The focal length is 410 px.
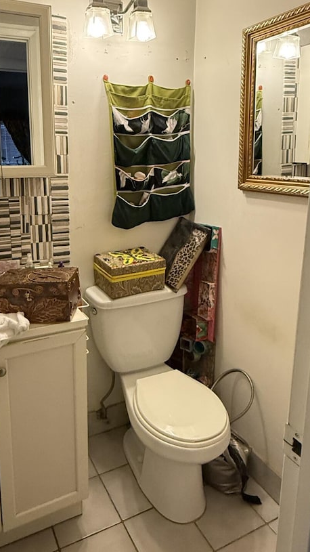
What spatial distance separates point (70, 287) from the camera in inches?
57.4

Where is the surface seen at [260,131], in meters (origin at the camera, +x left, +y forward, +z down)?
(-0.43, 1.64, -0.59)

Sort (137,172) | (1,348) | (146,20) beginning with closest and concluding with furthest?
(1,348) → (146,20) → (137,172)

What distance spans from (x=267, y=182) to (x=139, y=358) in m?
0.97

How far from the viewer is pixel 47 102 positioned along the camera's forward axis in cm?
156

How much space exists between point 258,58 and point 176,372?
4.59 feet

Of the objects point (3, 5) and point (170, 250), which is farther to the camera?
point (170, 250)

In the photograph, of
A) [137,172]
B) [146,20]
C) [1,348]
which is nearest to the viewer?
[1,348]

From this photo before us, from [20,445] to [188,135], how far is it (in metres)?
1.53

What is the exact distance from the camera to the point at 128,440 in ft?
6.86

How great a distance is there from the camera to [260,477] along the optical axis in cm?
195

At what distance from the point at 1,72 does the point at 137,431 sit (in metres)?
1.49

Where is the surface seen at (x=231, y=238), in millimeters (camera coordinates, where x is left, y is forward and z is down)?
(-352, 1912, -179)

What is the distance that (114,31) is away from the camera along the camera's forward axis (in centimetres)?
170

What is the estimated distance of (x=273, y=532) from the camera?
174 centimetres

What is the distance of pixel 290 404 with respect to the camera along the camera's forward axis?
2.45 feet

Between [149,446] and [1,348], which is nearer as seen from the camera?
[1,348]

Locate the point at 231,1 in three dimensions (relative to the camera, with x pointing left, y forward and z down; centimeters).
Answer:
(-33, 166, -117)

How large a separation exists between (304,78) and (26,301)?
1.26 meters

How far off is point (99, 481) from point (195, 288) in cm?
99

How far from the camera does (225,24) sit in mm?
1719

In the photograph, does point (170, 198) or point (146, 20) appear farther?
point (170, 198)

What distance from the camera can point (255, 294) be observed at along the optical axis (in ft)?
6.03
